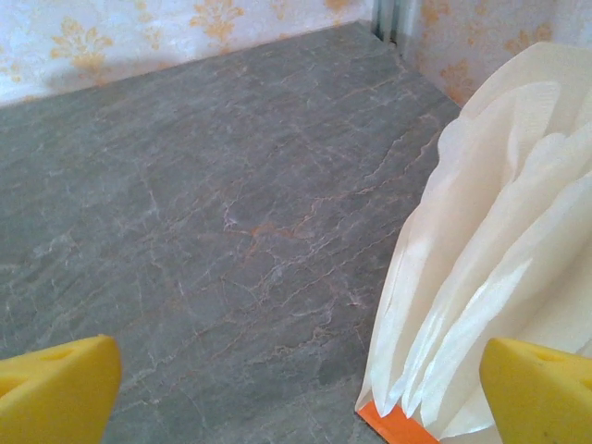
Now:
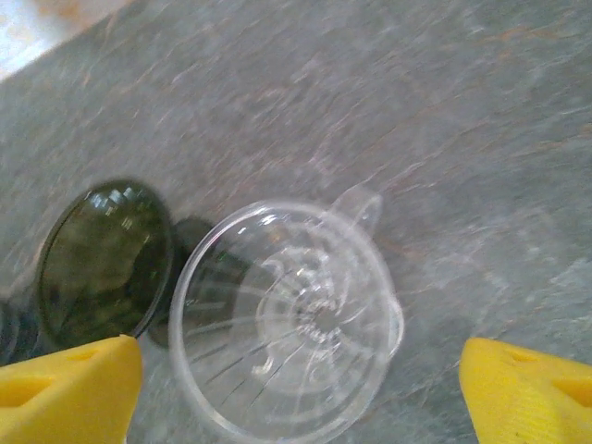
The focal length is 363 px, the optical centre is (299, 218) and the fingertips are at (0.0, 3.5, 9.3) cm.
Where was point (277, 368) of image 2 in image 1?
out of view
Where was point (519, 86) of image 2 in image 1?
[262, 283]
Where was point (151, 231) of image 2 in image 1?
out of view
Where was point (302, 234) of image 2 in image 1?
out of view
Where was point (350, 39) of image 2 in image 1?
[111, 216]
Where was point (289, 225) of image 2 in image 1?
out of view
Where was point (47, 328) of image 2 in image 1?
out of view
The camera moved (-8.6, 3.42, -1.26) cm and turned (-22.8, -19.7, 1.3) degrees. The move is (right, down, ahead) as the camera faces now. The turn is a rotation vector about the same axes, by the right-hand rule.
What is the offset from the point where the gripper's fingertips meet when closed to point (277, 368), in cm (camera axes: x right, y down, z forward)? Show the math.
In image 1: out of view, so can't triangulate
Depth: about 22.1 cm
Right of the camera = (x - centre x) * depth / focal length = (277 - 299) * 22.1 / 363 = -1.3 cm
Down from the camera = (y - centre y) * depth / focal length = (368 - 218) * 22.1 / 363 = 9.1 cm
Offset = (right, down, depth) - fingertips = (-1.3, 9.1, 22.1) - (0.0, 3.5, 9.3) = (-1.3, 5.6, 12.8) cm
Between the fingers? no
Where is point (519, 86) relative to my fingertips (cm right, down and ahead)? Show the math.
In image 1: (262, 283)
Lens distortion: small
Corrected for the turn = (262, 283) rotated by (22.8, 19.7, -1.3) degrees = (391, 134)
Shift in x = 391 - 519 = -128 px
Pixels from centre = 391 - 299 = 92 px
Depth = (focal length * move right - pixels from centre * move ahead) / shift = (363 * (-8.6) - 92 * (-1.26)) / (-128) = (-3121.8 - (-115.92)) / (-128) = -3005.88 / (-128) = 23.5 cm
Right of the camera: about 14.5 cm
Down from the camera: about -8.7 cm
Offset = (right, down, depth) - fingertips = (14.5, -8.7, 23.5) - (0.0, 3.5, 9.3) = (14.5, -12.2, 14.2) cm
Between the fingers? no
